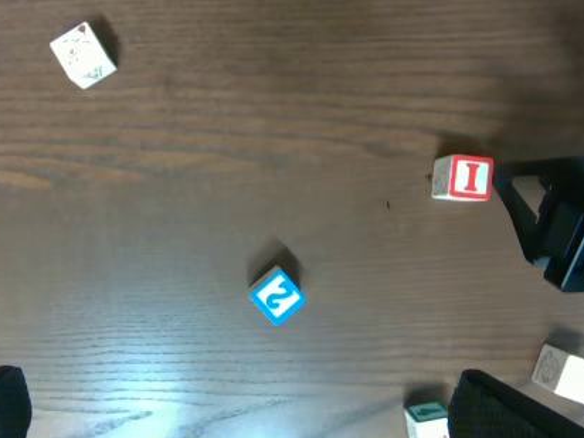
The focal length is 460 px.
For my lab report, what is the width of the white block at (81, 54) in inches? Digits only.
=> 1.2
